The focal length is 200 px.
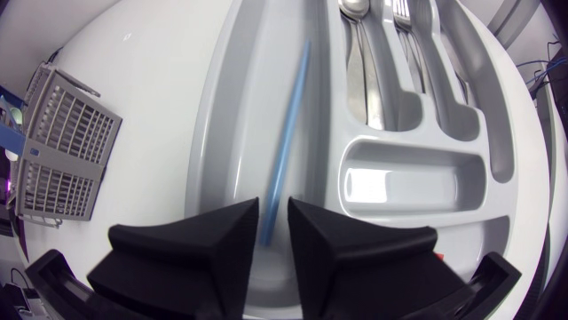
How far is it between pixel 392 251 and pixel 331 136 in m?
0.081

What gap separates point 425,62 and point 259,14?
0.193 m

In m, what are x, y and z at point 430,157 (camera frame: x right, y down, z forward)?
(0.110, 0.006, 0.113)

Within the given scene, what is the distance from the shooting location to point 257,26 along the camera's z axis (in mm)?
188

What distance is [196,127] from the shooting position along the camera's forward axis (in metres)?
0.121

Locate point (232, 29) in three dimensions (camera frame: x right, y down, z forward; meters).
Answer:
(-0.034, -0.093, 0.135)

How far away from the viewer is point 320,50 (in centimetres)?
16.9

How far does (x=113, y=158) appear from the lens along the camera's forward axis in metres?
0.180

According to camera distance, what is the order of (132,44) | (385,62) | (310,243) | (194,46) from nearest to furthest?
(310,243) → (385,62) → (194,46) → (132,44)

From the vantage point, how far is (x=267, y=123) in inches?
6.48

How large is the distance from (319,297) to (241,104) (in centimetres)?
14.9

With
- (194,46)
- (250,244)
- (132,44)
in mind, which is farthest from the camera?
(132,44)

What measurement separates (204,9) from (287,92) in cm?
20.3

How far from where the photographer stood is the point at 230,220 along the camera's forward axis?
0.066 m

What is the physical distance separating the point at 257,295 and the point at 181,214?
0.300 feet

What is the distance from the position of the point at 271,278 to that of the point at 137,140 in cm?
18.8

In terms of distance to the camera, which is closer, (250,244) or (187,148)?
(250,244)

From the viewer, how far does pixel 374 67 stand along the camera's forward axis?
0.541 feet

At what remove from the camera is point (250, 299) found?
0.351ft

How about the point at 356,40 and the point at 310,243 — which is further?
the point at 356,40

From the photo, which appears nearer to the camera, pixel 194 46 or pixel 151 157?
pixel 151 157

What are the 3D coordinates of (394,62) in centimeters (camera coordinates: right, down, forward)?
(10.5, -7.7, 14.4)

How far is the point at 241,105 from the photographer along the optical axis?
16.4 centimetres
